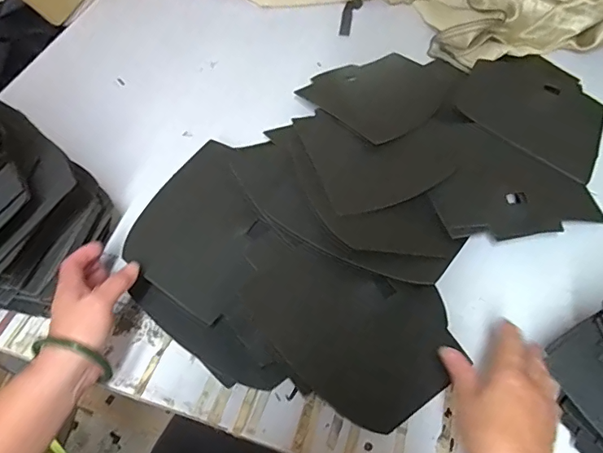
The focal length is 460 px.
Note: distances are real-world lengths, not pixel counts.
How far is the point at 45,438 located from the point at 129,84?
57.2cm

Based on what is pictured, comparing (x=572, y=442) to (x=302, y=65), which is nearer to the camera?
(x=572, y=442)

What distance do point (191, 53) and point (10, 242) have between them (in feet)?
1.674

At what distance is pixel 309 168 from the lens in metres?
0.591

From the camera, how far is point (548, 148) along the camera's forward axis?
2.125ft

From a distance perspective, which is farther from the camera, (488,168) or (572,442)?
(488,168)

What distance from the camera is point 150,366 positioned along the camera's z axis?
0.508m

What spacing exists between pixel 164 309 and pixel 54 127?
0.375 m

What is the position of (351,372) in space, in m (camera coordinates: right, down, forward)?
(0.054, 0.157, 0.491)

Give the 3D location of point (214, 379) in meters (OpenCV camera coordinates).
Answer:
(-0.095, 0.166, 0.499)

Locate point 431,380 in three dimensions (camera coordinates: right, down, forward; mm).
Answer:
(140, 166, 493)

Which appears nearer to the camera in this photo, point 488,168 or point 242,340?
point 242,340

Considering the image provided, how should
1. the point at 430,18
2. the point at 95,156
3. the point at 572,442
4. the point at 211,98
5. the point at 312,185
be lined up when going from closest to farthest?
1. the point at 572,442
2. the point at 312,185
3. the point at 95,156
4. the point at 211,98
5. the point at 430,18

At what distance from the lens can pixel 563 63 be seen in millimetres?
761

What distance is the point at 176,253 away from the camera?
516mm

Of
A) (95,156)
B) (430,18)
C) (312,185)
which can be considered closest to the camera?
(312,185)

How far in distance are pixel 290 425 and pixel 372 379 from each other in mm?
98

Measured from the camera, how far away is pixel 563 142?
0.655m

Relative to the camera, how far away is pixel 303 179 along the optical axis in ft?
1.898

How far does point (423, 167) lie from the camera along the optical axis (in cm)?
61.4

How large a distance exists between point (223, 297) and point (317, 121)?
0.299 metres

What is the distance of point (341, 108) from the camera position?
0.678m

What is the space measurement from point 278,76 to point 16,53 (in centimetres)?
65.3
